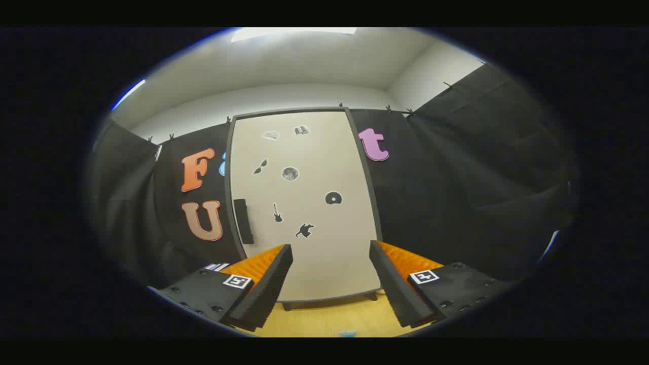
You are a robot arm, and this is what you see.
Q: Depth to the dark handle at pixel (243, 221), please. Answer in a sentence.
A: The dark handle at pixel (243, 221) sits about 0.376 m away.
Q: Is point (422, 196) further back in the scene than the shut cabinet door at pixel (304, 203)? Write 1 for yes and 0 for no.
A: 1
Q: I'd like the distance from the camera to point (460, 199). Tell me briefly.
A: About 0.794 m.
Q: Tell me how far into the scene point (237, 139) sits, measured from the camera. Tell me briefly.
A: 0.426 m.
